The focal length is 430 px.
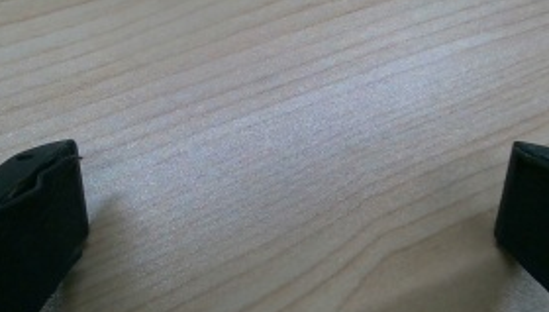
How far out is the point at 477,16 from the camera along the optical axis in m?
0.13

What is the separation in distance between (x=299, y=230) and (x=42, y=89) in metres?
0.08

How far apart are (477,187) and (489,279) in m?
0.02

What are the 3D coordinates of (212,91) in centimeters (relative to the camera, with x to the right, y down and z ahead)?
(-1.7, -1.7, 11.3)

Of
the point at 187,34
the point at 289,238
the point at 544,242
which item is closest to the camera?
the point at 544,242

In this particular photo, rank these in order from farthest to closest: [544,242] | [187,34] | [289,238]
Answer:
[187,34] > [289,238] > [544,242]

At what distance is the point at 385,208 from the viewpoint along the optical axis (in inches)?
4.05

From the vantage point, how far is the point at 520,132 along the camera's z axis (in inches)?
4.45

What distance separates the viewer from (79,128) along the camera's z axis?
0.11 m

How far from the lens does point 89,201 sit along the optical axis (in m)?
0.10

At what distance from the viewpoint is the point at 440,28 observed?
125 mm

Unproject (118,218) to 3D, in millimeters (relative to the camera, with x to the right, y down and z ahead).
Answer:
(-36, 15, 98)

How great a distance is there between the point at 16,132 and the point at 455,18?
0.13 metres

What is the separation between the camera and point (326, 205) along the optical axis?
0.336 ft

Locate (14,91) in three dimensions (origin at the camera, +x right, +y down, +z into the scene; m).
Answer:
(-0.070, -0.017, 0.109)

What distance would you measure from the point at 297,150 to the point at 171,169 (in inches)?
1.24

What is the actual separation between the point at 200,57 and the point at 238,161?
33 mm

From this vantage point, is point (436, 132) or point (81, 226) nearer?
point (81, 226)

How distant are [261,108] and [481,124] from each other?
0.187 ft

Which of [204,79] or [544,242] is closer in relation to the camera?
[544,242]

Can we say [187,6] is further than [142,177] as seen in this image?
Yes

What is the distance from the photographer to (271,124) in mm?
110

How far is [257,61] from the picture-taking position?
0.12 m
